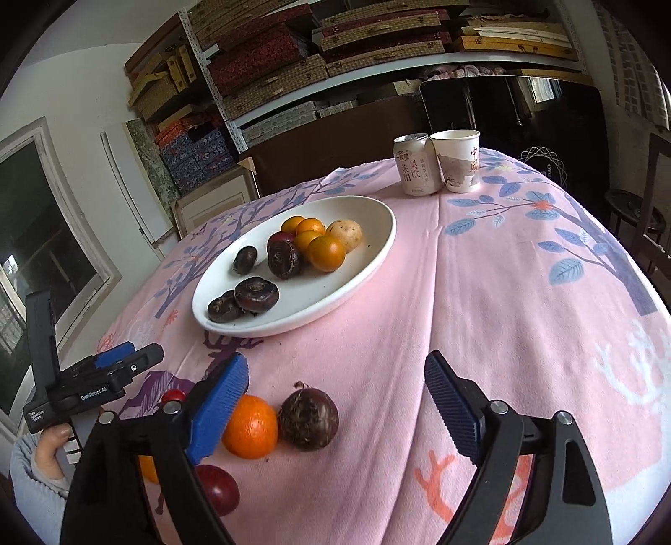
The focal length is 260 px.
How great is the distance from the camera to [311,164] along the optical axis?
1.118 m

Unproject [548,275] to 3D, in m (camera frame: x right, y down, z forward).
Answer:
(0.173, -0.009, 0.159)

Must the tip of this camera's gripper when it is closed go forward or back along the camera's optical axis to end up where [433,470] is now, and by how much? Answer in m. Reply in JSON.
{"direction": "back", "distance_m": 0.023}

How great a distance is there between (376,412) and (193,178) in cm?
168.4

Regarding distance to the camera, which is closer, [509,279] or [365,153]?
[509,279]

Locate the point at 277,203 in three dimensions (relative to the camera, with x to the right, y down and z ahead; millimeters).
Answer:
(-134, -183, 547)

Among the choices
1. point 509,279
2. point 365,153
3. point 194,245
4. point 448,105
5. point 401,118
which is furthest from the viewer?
point 365,153

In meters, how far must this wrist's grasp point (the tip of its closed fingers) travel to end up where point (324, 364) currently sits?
0.070

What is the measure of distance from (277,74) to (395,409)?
50.77 inches

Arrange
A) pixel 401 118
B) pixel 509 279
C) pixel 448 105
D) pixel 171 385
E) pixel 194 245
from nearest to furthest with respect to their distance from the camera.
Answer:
1. pixel 509 279
2. pixel 171 385
3. pixel 194 245
4. pixel 448 105
5. pixel 401 118

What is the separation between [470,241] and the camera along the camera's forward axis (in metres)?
0.234

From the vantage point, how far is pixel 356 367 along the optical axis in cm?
18.2

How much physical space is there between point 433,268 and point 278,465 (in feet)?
0.679

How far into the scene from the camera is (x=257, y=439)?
0.430 feet

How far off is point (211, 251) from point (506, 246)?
1.659 ft

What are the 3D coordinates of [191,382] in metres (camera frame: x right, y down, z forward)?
(-0.149, 0.099, 0.221)

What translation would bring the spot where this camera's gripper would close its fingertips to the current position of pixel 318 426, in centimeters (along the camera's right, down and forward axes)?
(-1.2, 4.6, 0.6)

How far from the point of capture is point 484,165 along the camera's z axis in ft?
1.173

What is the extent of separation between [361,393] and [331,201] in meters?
0.285

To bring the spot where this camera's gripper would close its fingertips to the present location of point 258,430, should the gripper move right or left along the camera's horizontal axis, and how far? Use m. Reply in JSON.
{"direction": "left", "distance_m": 0.048}

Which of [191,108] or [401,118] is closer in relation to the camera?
[401,118]

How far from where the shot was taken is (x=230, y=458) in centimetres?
14.8

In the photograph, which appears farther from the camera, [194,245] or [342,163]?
[342,163]

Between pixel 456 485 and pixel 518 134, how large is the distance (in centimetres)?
258.1

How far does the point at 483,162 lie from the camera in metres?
0.370

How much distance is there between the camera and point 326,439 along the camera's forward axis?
0.441 ft

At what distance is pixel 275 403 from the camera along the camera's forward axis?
17.9cm
